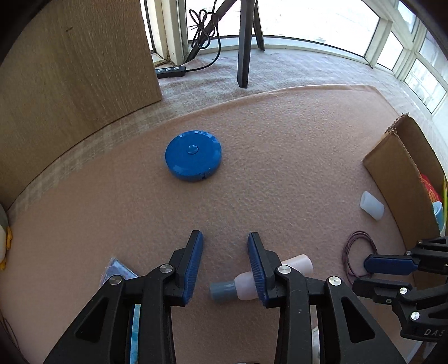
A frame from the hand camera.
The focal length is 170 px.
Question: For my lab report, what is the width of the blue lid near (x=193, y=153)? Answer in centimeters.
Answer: 5

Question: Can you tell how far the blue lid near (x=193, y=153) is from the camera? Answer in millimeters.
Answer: 144

